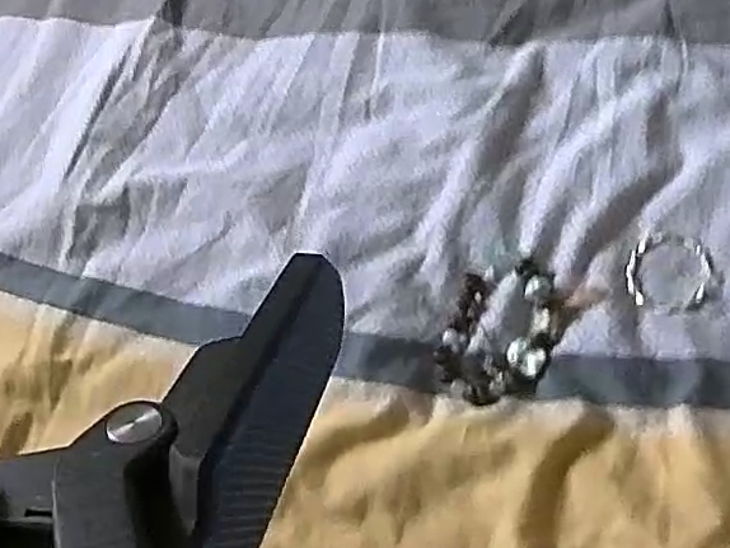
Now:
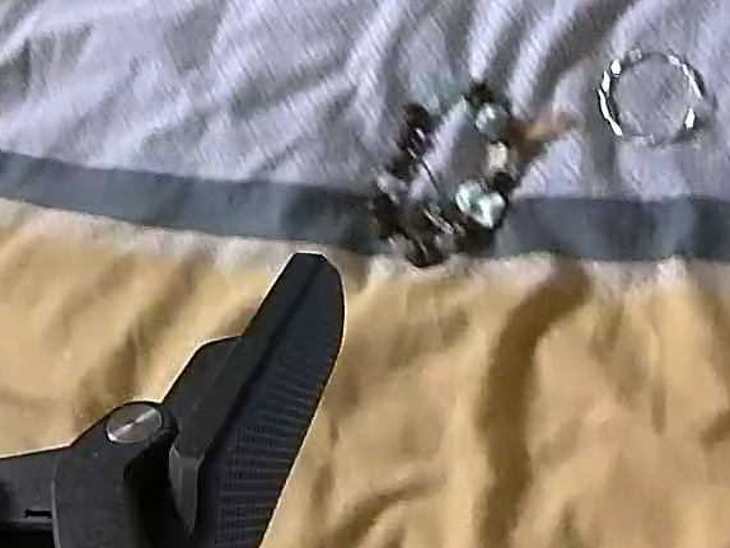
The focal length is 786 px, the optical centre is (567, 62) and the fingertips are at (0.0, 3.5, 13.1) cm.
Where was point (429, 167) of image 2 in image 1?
[485, 326]
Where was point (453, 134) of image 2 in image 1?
[504, 299]
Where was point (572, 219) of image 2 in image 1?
[601, 373]
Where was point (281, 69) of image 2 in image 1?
[359, 234]
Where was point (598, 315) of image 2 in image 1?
[618, 449]
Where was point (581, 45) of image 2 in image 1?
[613, 228]
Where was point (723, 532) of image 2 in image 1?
out of view
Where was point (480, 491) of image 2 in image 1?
out of view
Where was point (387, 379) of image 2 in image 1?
[445, 494]
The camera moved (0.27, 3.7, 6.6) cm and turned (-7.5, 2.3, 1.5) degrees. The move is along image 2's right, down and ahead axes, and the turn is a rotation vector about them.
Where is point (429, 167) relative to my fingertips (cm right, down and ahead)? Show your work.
Same point in image 1: (485, 326)
Lens distortion: too large to triangulate
Estimated depth ~ 29.3 cm
Right of the camera = (x - centre x) * depth / focal length = (429 - 567) * 29.3 / 786 = -5.1 cm
Down from the camera = (y - centre y) * depth / focal length = (167 - 62) * 29.3 / 786 = 3.9 cm
From the fingertips = (right, down, depth) - fingertips = (-5.1, 3.9, 29.3) - (0.0, 3.5, 13.1) = (-5.1, 0.4, 16.2) cm
Between the fingers? no
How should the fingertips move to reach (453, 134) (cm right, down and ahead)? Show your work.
Same point in image 1: (504, 299)
Lens distortion: too large to triangulate
Estimated depth ~ 29.8 cm
Right of the camera = (x - centre x) * depth / focal length = (453 - 567) * 29.8 / 786 = -4.3 cm
Down from the camera = (y - centre y) * depth / focal length = (134 - 62) * 29.8 / 786 = 2.7 cm
From the fingertips = (right, down, depth) - fingertips = (-4.3, 2.7, 29.8) - (0.0, 3.5, 13.1) = (-4.3, -0.8, 16.7) cm
Between the fingers? no
